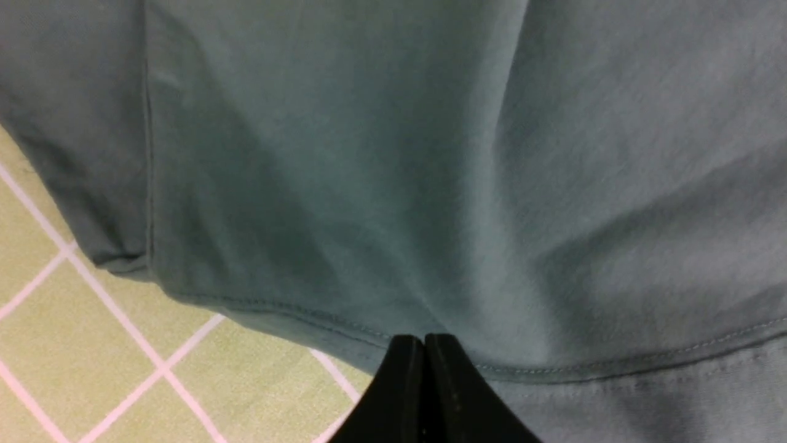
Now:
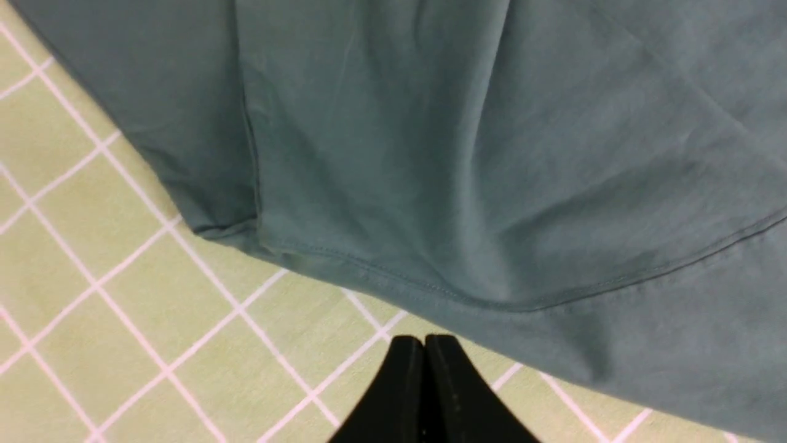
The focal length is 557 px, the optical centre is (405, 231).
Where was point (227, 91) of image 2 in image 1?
[133, 51]
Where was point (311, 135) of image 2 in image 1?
[250, 114]
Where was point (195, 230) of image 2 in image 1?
[96, 260]
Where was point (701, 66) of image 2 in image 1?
out of view
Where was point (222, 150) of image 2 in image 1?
[129, 140]
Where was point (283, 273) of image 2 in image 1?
[220, 319]
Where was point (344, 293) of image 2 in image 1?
[306, 348]
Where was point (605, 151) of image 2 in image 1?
[712, 126]
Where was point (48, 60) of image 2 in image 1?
out of view
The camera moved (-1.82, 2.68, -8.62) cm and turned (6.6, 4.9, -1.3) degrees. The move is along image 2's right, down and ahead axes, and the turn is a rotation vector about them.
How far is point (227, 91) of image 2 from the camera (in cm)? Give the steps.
Same point in image 1: (133, 51)
Lens distortion: small
Without the rotation = (133, 51) rotated by (-6.6, -4.9, 1.3) degrees = (85, 106)
Disparity in x = 85 − 227 = -142 px
Pixels from centre = 85 − 405 = -320 px
Depth = (focal length × move right − pixels from centre × move ahead) ÷ disparity = (557 × (-1.82) − (-320) × (-8.62)) ÷ (-142) = (-1013.74 − 2758.4) ÷ (-142) = -3772.14 ÷ (-142) = 26.6 cm
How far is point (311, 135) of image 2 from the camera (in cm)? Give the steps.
Same point in image 1: (250, 114)
Lens distortion: small
Without the rotation = (250, 114) rotated by (-6.6, -4.9, 1.3) degrees = (203, 173)
Disparity in x = 203 − 311 = -108 px
Pixels from centre = 203 − 405 = -202 px
Depth = (focal length × move right − pixels from centre × move ahead) ÷ disparity = (557 × (-1.82) − (-202) × (-8.62)) ÷ (-108) = (-1013.74 − 1741.24) ÷ (-108) = -2754.98 ÷ (-108) = 25.5 cm
